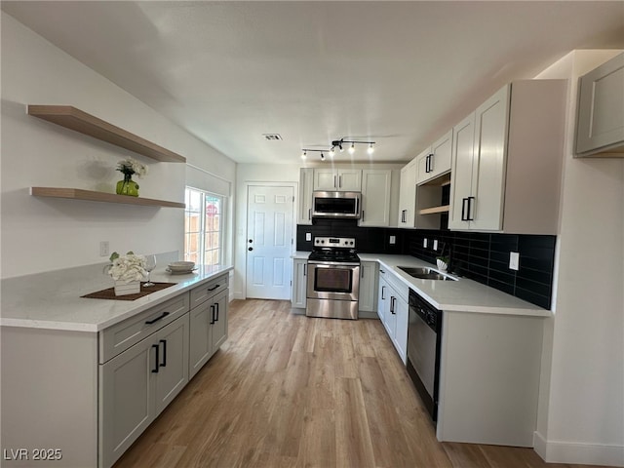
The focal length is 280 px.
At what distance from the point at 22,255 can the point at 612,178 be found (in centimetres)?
332

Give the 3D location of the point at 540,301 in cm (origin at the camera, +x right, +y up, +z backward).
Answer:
(142, -42, -175)

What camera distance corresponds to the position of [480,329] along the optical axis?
1.76 metres

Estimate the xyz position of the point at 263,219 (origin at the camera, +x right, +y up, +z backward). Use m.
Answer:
(-0.83, 0.24, -4.83)

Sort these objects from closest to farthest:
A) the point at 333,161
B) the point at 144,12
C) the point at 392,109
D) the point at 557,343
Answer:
the point at 144,12 < the point at 557,343 < the point at 392,109 < the point at 333,161

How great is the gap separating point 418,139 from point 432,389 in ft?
8.42

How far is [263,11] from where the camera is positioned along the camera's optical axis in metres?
1.35

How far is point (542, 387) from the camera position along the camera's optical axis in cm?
171

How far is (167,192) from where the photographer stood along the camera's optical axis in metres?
2.93

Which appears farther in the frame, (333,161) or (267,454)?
(333,161)

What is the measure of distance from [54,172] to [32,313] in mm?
909

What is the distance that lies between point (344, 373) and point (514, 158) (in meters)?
2.14

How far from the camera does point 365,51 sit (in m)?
1.63

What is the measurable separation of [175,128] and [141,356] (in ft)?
7.79

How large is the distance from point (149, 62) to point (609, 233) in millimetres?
2948

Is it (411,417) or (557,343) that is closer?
(557,343)

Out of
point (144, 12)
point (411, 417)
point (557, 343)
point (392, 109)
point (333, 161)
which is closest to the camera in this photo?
point (144, 12)

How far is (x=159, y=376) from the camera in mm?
1808

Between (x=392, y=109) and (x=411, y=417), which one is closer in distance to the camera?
(x=411, y=417)

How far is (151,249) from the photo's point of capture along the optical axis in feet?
8.84

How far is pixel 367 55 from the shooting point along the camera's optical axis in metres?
1.66

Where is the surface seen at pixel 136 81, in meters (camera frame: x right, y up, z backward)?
(-1.31, 1.13, -2.08)

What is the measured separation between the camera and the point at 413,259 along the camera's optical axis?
4055mm
